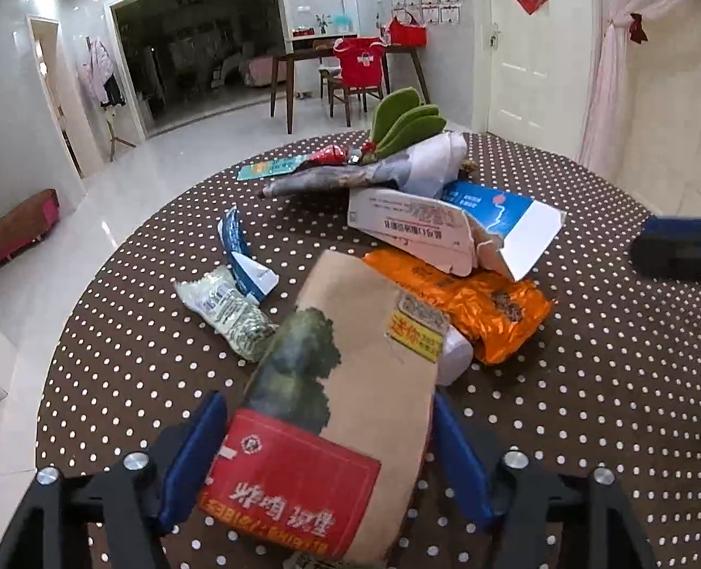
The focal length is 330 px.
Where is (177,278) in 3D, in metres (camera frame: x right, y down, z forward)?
(-0.112, -0.005, 0.197)

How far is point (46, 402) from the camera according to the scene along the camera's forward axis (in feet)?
0.42

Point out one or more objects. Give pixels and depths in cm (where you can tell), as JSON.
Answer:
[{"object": "red-covered chair", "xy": [359, 66], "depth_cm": 225.9}, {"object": "round brown polka-dot table", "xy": [619, 406]}, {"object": "low bench", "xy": [8, 233]}, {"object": "red label", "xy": [299, 478], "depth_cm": 7.9}, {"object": "small white wrapper", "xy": [230, 314], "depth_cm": 16.6}, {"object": "orange foil packet", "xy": [484, 298], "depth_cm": 15.6}]

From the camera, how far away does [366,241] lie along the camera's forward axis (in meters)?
0.21

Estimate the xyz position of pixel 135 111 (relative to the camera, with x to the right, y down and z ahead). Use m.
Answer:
(-2.552, -2.186, 3.044)

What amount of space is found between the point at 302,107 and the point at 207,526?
381.2cm

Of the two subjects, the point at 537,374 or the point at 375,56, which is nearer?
the point at 537,374

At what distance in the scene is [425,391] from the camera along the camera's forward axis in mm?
107

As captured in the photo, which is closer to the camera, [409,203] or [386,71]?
[409,203]

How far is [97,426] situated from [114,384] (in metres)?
0.03

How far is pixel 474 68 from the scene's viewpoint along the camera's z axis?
2.15 metres

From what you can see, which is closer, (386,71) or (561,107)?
(561,107)

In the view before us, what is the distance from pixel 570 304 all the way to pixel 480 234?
0.07 m

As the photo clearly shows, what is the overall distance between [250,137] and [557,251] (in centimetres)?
295.0

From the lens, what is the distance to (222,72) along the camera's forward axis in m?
4.09

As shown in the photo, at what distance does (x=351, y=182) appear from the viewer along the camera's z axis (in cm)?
20.9

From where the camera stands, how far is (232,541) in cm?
8.9

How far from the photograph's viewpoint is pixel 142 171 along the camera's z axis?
8.049ft
